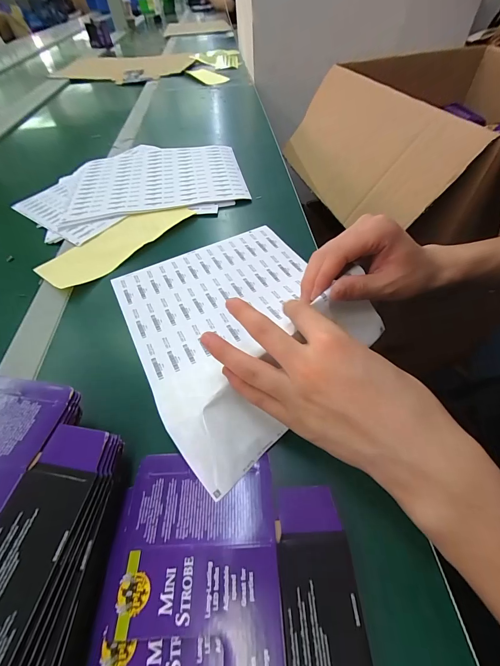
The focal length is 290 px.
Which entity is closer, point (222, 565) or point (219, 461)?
point (222, 565)

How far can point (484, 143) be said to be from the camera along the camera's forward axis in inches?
14.26

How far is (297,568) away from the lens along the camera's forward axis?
0.173 meters

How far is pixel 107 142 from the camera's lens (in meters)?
0.918

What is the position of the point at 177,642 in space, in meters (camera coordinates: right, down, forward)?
(-0.039, 0.165, 0.156)

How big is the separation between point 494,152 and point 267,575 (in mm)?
514

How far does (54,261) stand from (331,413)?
393 mm

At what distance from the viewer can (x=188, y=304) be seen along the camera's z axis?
0.321 m

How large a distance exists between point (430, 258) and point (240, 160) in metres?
0.807

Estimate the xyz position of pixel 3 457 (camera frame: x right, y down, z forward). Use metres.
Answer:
(-0.154, 0.078, 0.182)

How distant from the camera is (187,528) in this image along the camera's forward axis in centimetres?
18.7

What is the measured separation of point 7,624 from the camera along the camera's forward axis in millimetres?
136

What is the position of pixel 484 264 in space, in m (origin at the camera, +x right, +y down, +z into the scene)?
(0.229, -0.067, 0.285)

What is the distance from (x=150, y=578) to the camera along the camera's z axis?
171 mm

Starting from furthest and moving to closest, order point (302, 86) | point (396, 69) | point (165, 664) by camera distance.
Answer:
point (302, 86), point (396, 69), point (165, 664)

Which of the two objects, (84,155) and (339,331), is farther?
(84,155)

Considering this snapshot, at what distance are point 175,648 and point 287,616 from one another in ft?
0.202

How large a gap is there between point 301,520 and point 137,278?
0.300 meters

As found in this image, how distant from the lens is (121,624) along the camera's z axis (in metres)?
0.159

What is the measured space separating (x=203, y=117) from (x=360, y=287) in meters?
0.955

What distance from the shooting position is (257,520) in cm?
18.8

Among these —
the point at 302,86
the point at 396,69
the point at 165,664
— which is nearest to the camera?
the point at 165,664
